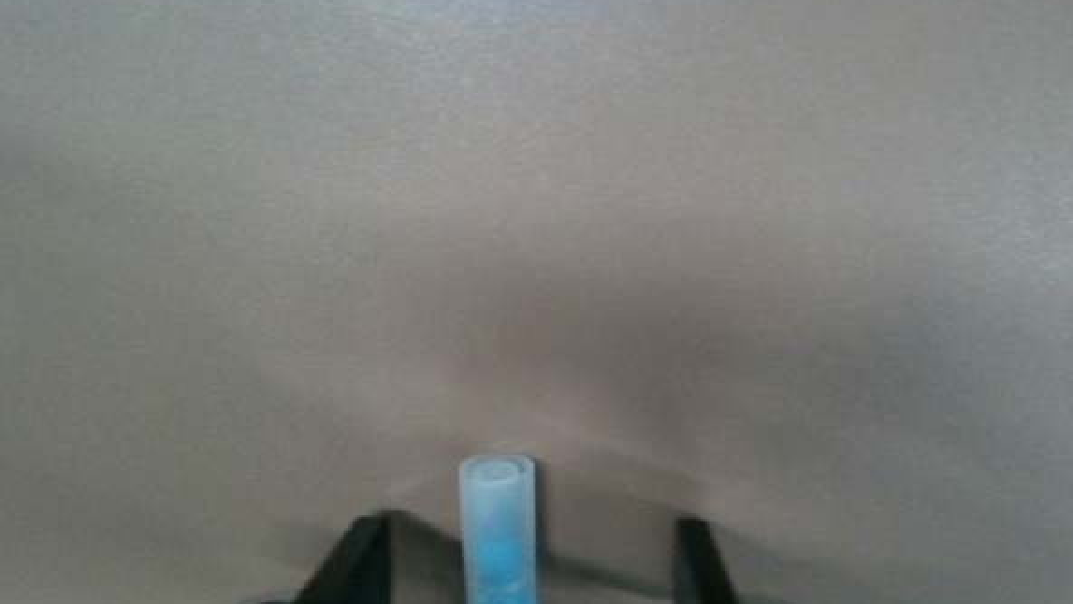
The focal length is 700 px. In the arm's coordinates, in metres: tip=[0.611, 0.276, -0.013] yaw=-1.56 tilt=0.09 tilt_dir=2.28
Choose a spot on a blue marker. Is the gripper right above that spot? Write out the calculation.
Blue marker: pixel (502, 588)
Where the gripper would land: (538, 553)
Offset right in the image ≈ -0.005 m
Offset up in the image ≈ 0.002 m
Image right, in the arm's axes = (cos(yaw), sin(yaw)) = (cos(-1.56), sin(-1.56)) = (0.011, -1.000)
Image up, in the arm's axes = (-sin(yaw), cos(yaw)) = (1.000, 0.011)
Move = offset right · image right + offset up · image up = -0.005 · (0.011, -1.000) + 0.002 · (1.000, 0.011) = (0.002, 0.005) m
Target = tip + move = (0.611, 0.276) + (0.002, 0.005) = (0.613, 0.281) m
Distance to move = √(0.002² + 0.005²) = 0.005 m
Lined up (within 0.02 m)? 0.005 < 0.02, so yes
